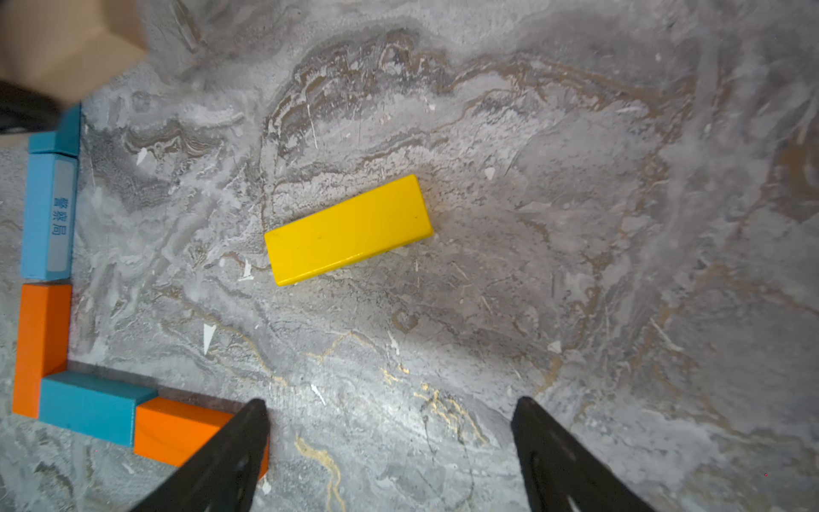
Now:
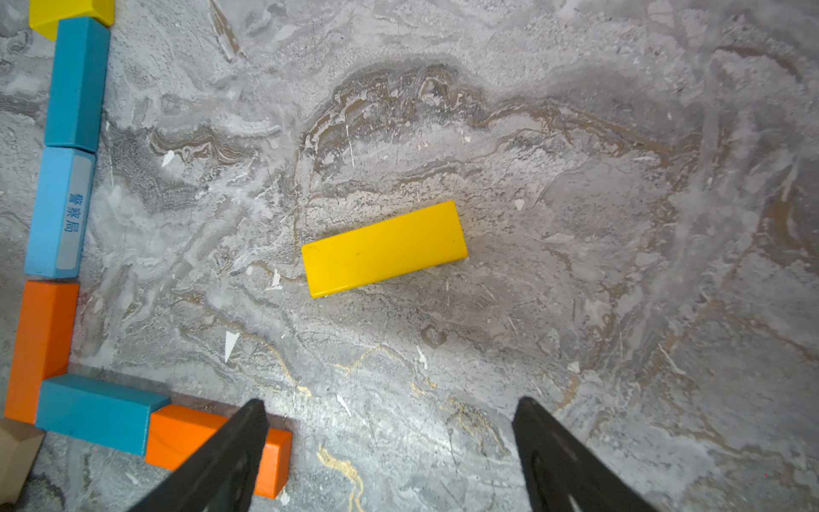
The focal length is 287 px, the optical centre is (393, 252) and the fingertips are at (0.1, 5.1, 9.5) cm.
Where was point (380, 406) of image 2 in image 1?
[354, 394]
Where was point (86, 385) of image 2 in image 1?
[82, 381]
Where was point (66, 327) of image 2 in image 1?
[62, 326]
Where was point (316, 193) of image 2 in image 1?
[281, 179]
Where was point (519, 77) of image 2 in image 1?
[485, 32]
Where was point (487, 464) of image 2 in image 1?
[465, 453]
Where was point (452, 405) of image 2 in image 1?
[426, 391]
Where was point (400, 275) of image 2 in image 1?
[366, 258]
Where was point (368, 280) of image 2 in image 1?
[333, 265]
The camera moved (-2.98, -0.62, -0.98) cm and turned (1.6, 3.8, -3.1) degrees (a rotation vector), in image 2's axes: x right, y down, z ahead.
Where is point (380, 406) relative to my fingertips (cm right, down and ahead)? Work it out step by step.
Match in image 1: (354, 394)
Lens distortion: small
Corrected for the turn = (354, 394) rotated by (-1.6, -3.8, 3.1) degrees = (326, 403)
Parallax in x = 326 - 380 = -54 px
Pixels from centre = 326 - 393 = -67 px
Depth = (focal length * move right - pixels from centre * move ahead) / parallax = (287 * (-2.98) - (-67) * (-0.98)) / (-54) = (-855.26 - 65.66) / (-54) = -920.92 / (-54) = 17.1 cm
Right of the camera ≈ -0.8 cm
Down from the camera ≈ 8.6 cm
From the fingertips = (right, down, depth) - fingertips = (-0.8, 8.6, 17.1) - (0.1, 5.1, 9.5) = (-0.9, 3.5, 7.6) cm
Between the fingers? no
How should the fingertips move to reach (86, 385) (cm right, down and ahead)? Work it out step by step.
Match in image 1: (82, 381)
Lens distortion: small
Corrected for the turn = (82, 381) rotated by (-1.6, -3.8, 3.1) degrees = (25, 382)
Parallax in x = 25 - 86 = -61 px
Pixels from centre = 25 - 393 = -368 px
Depth = (focal length * move right - pixels from centre * move ahead) / parallax = (287 * (-2.98) - (-368) * (-0.98)) / (-61) = (-855.26 - 360.64) / (-61) = -1215.9 / (-61) = 19.9 cm
Right of the camera ≈ -21.4 cm
Down from the camera ≈ 8.7 cm
From the fingertips = (right, down, depth) - fingertips = (-21.4, 8.7, 19.9) - (0.1, 5.1, 9.5) = (-21.5, 3.6, 10.4) cm
Between the fingers? no
